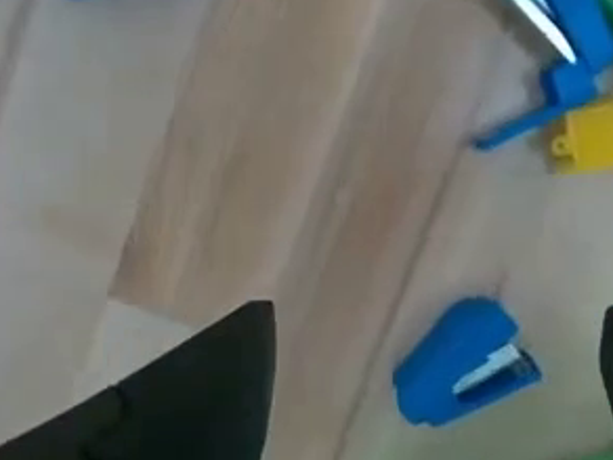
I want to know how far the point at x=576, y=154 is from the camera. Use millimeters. about 170 millimeters
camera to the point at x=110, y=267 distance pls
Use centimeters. about 20 centimeters
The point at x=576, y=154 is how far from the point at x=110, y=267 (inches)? about 5 inches
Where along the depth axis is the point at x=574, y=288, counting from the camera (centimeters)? about 19 centimeters
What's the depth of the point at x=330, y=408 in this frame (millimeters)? about 201 millimeters
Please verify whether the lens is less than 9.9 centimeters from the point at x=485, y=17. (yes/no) no
